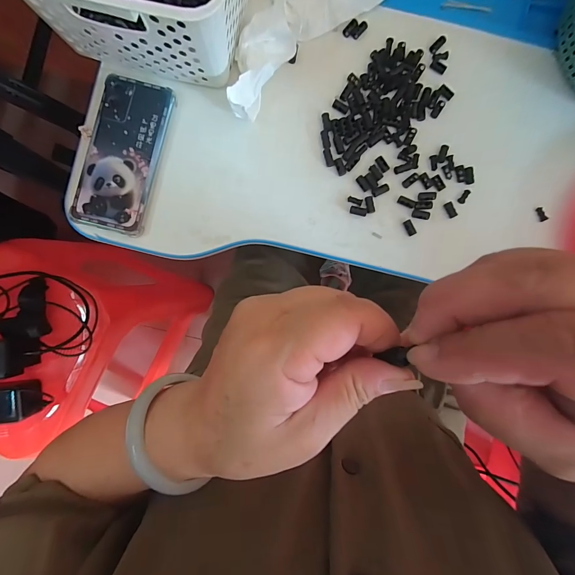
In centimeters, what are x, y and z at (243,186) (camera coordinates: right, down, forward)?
(-5.0, -11.5, 36.4)

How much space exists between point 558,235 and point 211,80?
42.6 centimetres

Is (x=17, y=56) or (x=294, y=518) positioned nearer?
(x=294, y=518)

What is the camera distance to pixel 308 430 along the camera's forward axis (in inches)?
5.16

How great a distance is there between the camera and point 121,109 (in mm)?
349

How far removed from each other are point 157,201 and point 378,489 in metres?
0.339

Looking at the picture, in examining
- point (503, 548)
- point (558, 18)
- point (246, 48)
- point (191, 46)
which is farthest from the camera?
point (558, 18)

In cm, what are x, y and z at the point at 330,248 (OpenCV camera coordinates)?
(4.9, -4.4, 36.0)

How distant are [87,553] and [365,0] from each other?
55.6cm

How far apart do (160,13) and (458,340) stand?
0.325 meters

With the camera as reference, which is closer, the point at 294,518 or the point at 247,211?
the point at 294,518

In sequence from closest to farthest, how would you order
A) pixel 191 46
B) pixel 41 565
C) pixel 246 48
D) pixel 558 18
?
pixel 41 565 → pixel 191 46 → pixel 246 48 → pixel 558 18

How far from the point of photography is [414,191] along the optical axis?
363mm

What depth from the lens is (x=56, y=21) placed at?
0.303m

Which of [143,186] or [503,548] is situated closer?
[503,548]

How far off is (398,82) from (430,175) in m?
0.114

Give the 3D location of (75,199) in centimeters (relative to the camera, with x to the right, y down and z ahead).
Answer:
(-22.9, -9.5, 34.5)

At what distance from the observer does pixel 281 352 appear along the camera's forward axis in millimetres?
119

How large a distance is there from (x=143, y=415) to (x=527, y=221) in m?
0.440

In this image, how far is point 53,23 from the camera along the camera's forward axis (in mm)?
304

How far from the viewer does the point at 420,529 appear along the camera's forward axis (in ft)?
0.675

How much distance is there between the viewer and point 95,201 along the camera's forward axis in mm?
344

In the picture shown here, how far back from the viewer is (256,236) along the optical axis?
0.371 metres
